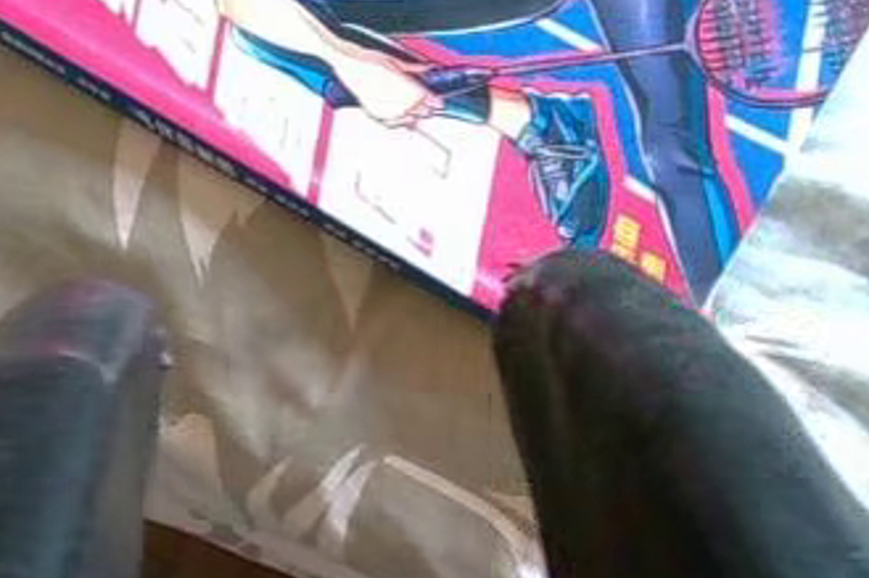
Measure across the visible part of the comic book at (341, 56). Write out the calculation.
True size ~ 20.5 cm
Edge pixels: (30, 56), (849, 56)
Size in the image = 849 - 30 = 819 px
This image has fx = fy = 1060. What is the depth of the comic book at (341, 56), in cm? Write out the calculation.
Depth = focal length * true size / size in the image = 1060 * 20.5 / 819 = 26.5 cm
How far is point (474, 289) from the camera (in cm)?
26.2
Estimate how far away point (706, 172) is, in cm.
26.1
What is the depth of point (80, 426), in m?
0.070
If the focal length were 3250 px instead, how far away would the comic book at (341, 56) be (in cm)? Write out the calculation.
Depth = focal length * true size / size in the image = 3250 * 20.5 / 819 = 81.3 cm
